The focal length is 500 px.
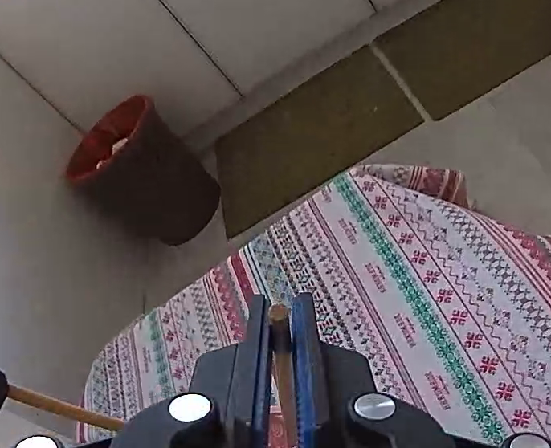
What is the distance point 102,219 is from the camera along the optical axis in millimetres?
1131

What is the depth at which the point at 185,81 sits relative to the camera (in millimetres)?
1165

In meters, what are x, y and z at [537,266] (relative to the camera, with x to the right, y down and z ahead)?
(0.234, 0.041, 0.399)

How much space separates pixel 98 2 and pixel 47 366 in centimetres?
77.2

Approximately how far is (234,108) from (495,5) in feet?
2.328

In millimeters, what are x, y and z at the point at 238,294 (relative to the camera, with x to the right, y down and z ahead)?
(-44, 82, 577)

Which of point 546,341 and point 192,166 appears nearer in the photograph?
point 546,341

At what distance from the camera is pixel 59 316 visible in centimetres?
86.1

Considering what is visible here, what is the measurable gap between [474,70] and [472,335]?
72.4cm

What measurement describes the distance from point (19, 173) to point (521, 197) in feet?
3.135

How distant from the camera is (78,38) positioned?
1.031m

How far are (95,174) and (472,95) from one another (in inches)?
30.67

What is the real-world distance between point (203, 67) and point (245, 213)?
14.65 inches

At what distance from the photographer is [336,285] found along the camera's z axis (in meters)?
0.514

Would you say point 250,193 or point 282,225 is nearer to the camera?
point 282,225

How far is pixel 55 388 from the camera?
76.2 centimetres

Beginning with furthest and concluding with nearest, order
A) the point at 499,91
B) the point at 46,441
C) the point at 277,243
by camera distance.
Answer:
the point at 499,91, the point at 277,243, the point at 46,441

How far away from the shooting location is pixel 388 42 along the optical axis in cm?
115.8

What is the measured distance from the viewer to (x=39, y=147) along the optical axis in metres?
1.037

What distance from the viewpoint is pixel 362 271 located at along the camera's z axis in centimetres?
50.5

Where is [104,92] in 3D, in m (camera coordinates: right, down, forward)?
(-0.426, -0.320, 1.144)

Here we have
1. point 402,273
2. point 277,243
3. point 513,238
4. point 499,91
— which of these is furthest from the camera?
point 499,91

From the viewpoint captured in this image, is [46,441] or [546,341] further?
[546,341]
